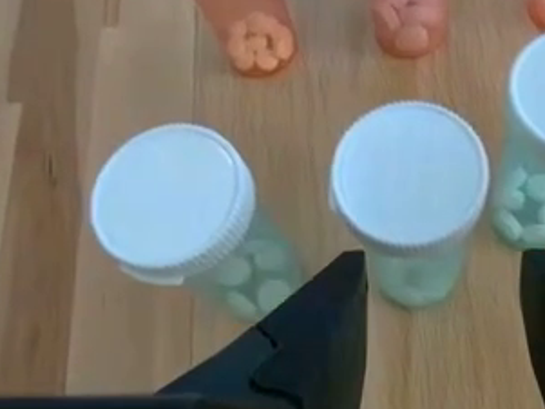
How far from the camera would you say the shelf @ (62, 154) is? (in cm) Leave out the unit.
37.2
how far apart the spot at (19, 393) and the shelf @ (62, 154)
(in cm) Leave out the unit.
13.1
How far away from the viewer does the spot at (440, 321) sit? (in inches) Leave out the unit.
5.7
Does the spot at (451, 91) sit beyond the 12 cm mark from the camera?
yes
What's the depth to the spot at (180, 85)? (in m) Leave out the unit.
0.372
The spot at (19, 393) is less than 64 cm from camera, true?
yes
